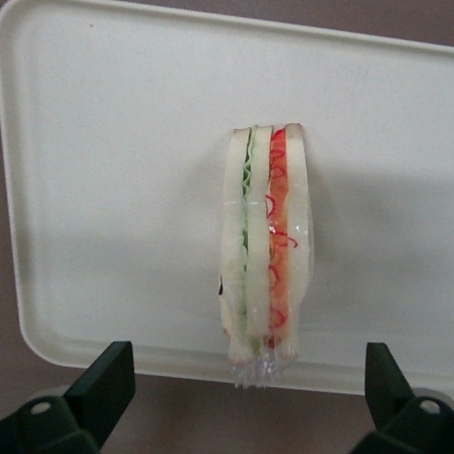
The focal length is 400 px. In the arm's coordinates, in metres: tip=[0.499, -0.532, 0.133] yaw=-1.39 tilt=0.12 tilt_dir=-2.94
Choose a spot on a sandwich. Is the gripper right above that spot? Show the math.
Sandwich: pixel (264, 247)
Going straight down, the gripper lands at: (257, 300)
Error right in the image ≈ 0.004 m
Error up in the image ≈ 0.026 m
Image right, in the arm's axes = (cos(yaw), sin(yaw)) = (cos(-1.39), sin(-1.39)) = (0.180, -0.984)
Image up, in the arm's axes = (-sin(yaw), cos(yaw)) = (0.984, 0.180)
Move = error right × image right + error up × image up = 0.004 × (0.180, -0.984) + 0.026 × (0.984, 0.180) = (0.026, 0.001) m
New position = tip + move = (0.499, -0.532) + (0.026, 0.001) = (0.525, -0.531) m
Distance to move = √(0.026² + 0.001²) = 0.026 m
Lined up (within 0.02 m)? 0.026 ≥ 0.02, so no
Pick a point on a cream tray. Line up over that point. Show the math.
Cream tray: pixel (107, 125)
Going straight down, the gripper lands at: (257, 300)
Error right in the image ≈ -0.105 m
Error up in the image ≈ 0.084 m
Image right, in the arm's axes = (cos(yaw), sin(yaw)) = (cos(-1.39), sin(-1.39)) = (0.180, -0.984)
Image up, in the arm's axes = (-sin(yaw), cos(yaw)) = (0.984, 0.180)
Move = error right × image right + error up × image up = -0.105 × (0.180, -0.984) + 0.084 × (0.984, 0.180) = (0.064, 0.118) m
New position = tip + move = (0.499, -0.532) + (0.064, 0.118) = (0.563, -0.414) m
Distance to move = √(0.064² + 0.118²) = 0.134 m
Lined up already (within 0.02 m)? 0.134 ≥ 0.02, so no
